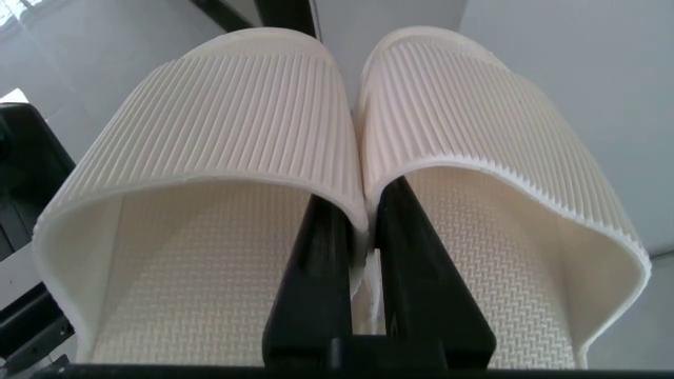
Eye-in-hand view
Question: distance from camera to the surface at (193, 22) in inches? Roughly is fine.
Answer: 43 inches

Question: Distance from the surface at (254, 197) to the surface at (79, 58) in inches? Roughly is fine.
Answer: 52 inches

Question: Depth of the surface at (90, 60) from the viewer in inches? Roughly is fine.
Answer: 43 inches

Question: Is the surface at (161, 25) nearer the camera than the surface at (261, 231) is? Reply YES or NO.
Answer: NO

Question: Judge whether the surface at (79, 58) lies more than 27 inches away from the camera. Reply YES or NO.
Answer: YES

